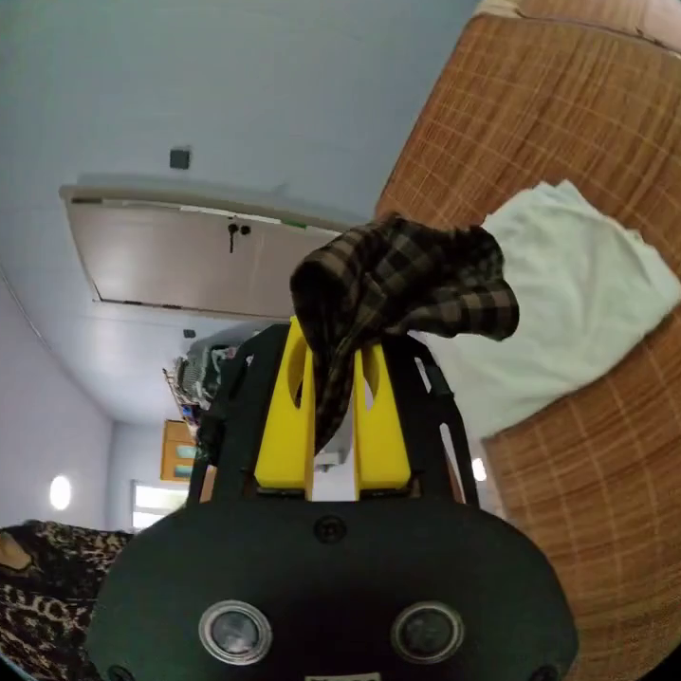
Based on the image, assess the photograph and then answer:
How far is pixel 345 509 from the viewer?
4.9cm

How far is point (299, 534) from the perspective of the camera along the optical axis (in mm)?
45

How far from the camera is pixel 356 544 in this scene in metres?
0.043

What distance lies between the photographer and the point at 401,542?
1.71 inches

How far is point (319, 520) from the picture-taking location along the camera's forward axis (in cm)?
4.7
